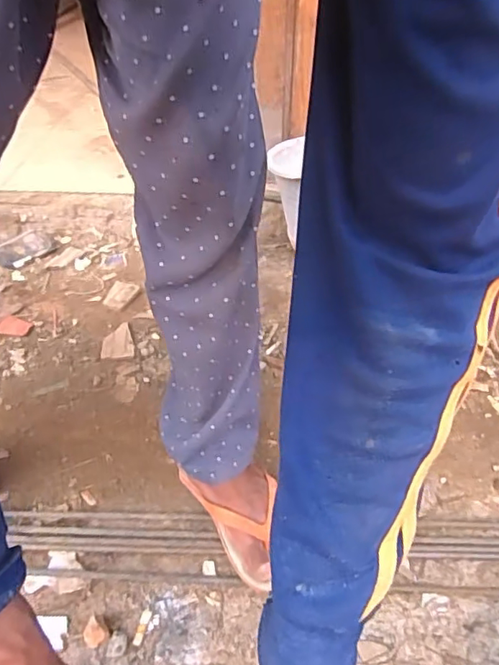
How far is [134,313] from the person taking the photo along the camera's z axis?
41.21 inches

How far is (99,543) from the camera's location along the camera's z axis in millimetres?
711

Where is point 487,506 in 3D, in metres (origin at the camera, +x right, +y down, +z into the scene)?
(0.331, 0.240, 0.728)

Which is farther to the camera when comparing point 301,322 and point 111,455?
point 111,455

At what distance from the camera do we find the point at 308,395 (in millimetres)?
278

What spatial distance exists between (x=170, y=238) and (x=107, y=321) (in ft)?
1.757

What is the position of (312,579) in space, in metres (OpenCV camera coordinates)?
(0.034, 0.130, 0.284)

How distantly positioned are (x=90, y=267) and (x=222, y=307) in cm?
69.7

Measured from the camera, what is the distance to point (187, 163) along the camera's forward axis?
1.464 feet

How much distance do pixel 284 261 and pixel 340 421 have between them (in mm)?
890

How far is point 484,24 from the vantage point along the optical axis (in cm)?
16.7

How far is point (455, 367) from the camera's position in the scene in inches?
9.88

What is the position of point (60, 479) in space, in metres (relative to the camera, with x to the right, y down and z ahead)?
(-0.263, 0.208, 0.792)

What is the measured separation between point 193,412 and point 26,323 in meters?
0.518

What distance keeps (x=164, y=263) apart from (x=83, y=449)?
41.6cm

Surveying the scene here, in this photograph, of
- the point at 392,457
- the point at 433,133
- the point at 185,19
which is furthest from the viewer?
the point at 185,19

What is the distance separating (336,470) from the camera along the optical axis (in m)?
0.280

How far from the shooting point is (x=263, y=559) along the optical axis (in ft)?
2.102

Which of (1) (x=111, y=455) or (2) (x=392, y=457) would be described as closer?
(2) (x=392, y=457)

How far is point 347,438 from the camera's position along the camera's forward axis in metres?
0.272

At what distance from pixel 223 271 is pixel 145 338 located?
49.2 cm

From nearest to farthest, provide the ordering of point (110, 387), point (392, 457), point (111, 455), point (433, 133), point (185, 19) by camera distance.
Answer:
1. point (433, 133)
2. point (392, 457)
3. point (185, 19)
4. point (111, 455)
5. point (110, 387)
